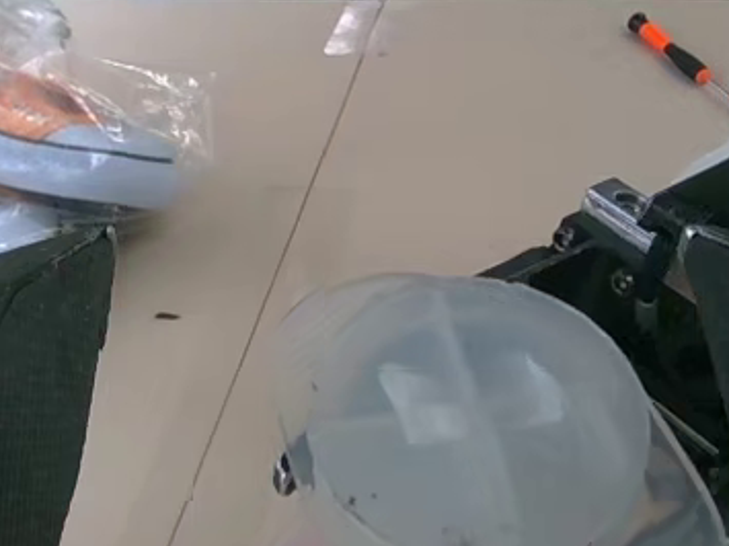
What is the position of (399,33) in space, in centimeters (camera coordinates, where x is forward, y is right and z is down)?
(55.9, 2.5, -16.8)

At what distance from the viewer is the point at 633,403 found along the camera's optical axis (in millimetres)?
116

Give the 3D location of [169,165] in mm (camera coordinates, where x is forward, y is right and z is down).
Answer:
(384, -93, -52)

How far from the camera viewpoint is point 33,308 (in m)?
0.075

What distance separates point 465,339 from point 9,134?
31.0 centimetres

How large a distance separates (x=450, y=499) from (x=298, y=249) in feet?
0.995

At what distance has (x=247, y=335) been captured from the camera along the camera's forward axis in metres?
0.363

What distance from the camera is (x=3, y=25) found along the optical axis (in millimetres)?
413

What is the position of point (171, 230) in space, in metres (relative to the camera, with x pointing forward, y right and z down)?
(0.416, -0.099, -0.022)

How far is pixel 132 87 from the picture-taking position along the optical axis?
15.56 inches

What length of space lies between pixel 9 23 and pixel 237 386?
23.7 centimetres

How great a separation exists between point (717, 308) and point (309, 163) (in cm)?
36.7

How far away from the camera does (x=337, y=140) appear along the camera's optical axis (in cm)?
47.0

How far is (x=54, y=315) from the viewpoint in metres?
0.081

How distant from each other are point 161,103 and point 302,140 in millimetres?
99

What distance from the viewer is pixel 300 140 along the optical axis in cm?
47.2

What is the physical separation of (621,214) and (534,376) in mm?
38

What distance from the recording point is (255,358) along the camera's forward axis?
0.353 meters
